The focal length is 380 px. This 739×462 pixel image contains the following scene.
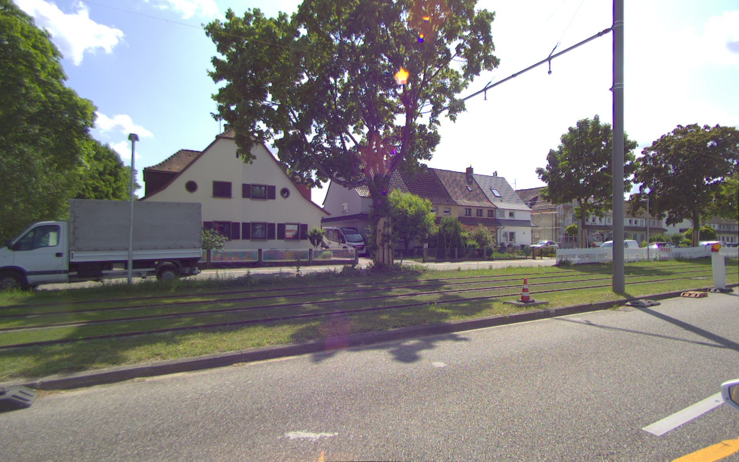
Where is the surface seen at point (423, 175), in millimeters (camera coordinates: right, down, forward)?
(6146, -6718, 45558)

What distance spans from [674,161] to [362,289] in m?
39.3

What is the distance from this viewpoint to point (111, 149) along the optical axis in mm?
38813

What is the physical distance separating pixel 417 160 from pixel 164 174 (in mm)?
18500

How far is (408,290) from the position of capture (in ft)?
37.6

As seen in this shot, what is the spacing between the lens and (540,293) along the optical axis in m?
10.4

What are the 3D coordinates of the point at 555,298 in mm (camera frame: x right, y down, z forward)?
(4477, 1508, 9240)

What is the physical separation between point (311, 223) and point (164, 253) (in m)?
17.7

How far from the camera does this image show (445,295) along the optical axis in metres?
10.1

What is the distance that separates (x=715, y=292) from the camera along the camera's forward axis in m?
11.0

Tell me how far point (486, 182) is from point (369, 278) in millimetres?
40950

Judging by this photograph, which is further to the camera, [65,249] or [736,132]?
[736,132]

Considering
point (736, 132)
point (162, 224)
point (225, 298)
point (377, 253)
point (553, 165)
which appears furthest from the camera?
point (736, 132)

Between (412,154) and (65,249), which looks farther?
(412,154)

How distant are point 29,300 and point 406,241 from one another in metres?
29.6

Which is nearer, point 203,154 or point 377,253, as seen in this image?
point 377,253

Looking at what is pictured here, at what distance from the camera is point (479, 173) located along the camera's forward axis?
170 feet

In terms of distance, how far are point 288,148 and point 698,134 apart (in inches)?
1449

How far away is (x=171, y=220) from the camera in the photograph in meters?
13.2

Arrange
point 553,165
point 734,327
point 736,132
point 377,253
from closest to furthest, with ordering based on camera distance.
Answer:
point 734,327 < point 377,253 < point 553,165 < point 736,132

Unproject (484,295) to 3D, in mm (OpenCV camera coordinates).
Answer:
(2993, 1577, 10129)

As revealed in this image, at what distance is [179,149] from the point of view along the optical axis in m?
29.2

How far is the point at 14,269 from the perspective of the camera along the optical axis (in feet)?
36.3
